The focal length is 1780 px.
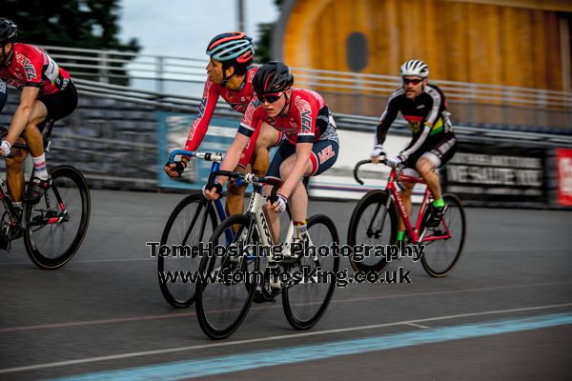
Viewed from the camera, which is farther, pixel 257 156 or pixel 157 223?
pixel 157 223

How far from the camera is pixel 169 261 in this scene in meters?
12.2

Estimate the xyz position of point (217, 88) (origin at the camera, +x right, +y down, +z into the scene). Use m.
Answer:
(-0.52, -0.78, 13.48)

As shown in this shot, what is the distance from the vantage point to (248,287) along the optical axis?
1128 cm

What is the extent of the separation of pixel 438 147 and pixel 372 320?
452 cm

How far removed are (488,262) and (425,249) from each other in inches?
125

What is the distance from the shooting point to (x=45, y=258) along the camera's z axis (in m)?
14.9

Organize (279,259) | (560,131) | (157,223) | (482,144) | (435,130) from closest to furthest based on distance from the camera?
(279,259)
(435,130)
(157,223)
(482,144)
(560,131)

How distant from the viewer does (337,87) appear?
4622cm

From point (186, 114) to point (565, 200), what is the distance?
11131 millimetres

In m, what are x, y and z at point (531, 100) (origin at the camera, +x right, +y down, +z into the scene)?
(8.43, -3.09, 61.16)

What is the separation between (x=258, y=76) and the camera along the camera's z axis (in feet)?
37.9

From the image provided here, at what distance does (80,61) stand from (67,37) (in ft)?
26.4

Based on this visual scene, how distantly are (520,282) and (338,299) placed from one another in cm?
373

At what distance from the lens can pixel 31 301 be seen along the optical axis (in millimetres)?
12758

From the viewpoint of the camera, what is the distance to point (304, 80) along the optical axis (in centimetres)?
4572

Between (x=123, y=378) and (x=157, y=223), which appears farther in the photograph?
(x=157, y=223)

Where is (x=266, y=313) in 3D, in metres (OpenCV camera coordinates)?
(-0.15, 0.92, 13.26)

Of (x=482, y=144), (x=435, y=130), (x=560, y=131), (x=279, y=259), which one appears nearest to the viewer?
(x=279, y=259)

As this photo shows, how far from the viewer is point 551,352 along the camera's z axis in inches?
462

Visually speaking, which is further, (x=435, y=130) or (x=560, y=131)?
(x=560, y=131)

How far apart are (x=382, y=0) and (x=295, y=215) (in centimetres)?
4558

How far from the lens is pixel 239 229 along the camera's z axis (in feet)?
36.8
